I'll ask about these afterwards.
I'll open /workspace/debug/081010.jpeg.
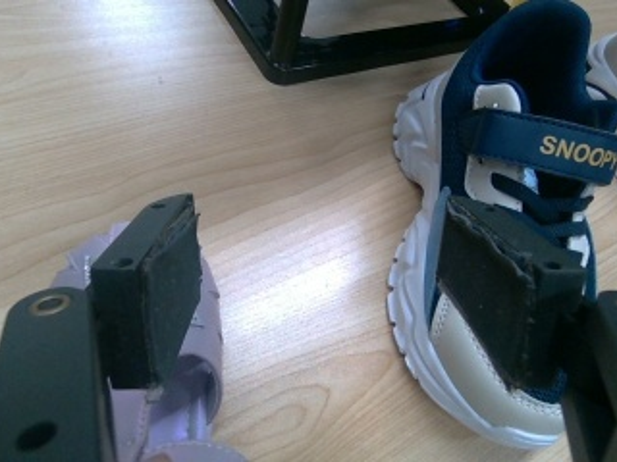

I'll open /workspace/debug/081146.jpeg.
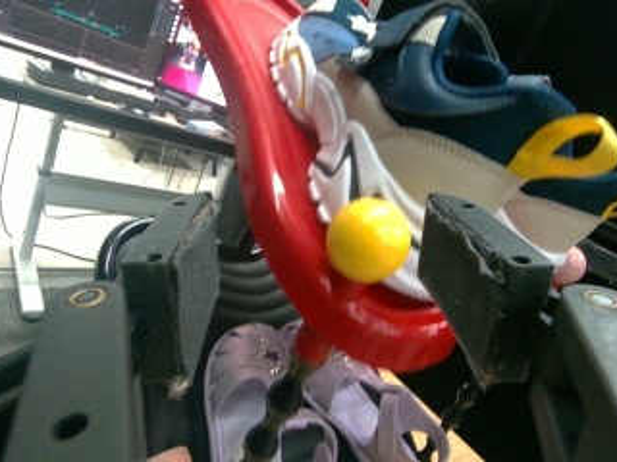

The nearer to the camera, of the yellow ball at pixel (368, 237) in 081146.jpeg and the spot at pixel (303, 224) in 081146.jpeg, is the yellow ball at pixel (368, 237) in 081146.jpeg.
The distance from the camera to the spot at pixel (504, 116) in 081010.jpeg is 7in.
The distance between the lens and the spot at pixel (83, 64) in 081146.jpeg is 56in.
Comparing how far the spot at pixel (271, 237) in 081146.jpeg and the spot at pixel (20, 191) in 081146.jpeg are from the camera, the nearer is the spot at pixel (271, 237) in 081146.jpeg.
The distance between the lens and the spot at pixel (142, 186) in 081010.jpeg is 9in.
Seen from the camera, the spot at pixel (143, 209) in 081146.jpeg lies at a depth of 73in.
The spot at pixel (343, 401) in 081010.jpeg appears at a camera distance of 7in.
